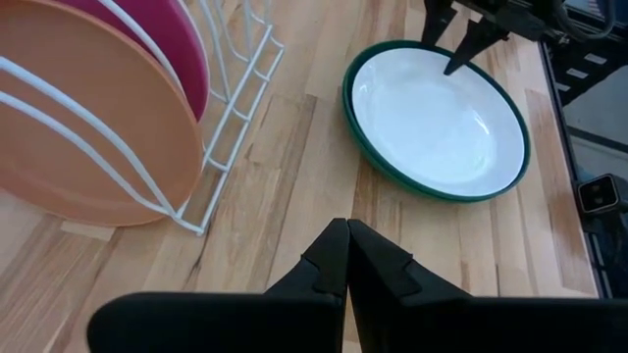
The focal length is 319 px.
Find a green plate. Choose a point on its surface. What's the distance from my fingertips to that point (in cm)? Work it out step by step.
Where the fingertips would meet: at (346, 235), depth ≈ 11.0 cm
Green plate: at (518, 176), depth ≈ 38.1 cm
Ahead = object depth - fingertip depth = 38.1 - 11.0 = 27.1 cm
Right of the fingertips ≈ 23.3 cm
Down from the fingertips ≈ -2.3 cm
Distance = √(ahead² + right² + down²) = √(27.1² + 23.3² + (-2.3)²) = 35.8 cm
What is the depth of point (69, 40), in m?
0.201
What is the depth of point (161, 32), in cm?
23.8
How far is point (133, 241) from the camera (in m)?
0.290
